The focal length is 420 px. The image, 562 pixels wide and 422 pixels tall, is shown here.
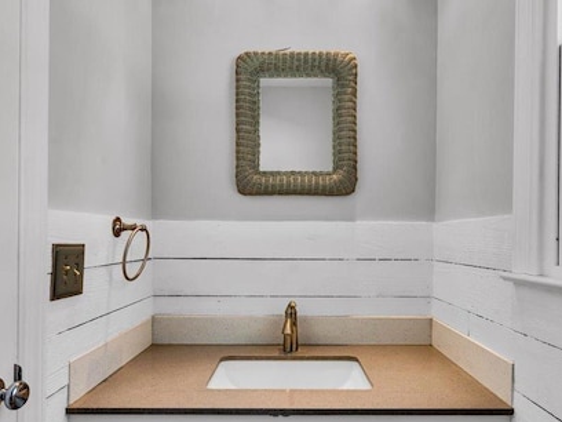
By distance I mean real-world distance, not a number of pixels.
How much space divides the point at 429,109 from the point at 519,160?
643 mm

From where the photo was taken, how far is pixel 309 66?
1555mm

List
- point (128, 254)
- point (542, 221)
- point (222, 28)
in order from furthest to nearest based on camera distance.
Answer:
point (222, 28)
point (128, 254)
point (542, 221)

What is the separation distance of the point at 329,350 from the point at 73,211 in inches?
36.2

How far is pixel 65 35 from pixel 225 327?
1007 millimetres

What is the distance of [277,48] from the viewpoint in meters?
1.59

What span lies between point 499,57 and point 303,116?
0.66 m

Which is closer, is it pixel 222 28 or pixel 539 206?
pixel 539 206

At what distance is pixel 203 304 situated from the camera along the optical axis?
5.06 feet

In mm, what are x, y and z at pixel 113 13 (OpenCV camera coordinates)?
(-482, -567, 1281)

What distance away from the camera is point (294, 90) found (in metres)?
1.57

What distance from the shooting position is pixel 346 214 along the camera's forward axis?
1.55 meters

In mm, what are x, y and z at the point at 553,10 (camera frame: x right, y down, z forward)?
(595, -435, 934)

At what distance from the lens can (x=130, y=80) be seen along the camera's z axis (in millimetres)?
1392

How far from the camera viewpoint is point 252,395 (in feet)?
3.38

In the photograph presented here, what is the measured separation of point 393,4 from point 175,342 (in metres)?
1.47

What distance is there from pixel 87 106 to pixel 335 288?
983 mm

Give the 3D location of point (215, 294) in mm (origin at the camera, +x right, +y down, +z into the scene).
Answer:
(-239, 309, 1544)

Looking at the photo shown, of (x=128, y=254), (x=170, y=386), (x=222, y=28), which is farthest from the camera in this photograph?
(x=222, y=28)

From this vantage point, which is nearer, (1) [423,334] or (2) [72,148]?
(2) [72,148]

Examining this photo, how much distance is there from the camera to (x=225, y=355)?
4.56 feet

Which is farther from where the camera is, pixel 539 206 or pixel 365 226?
pixel 365 226

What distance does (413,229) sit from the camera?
154 cm
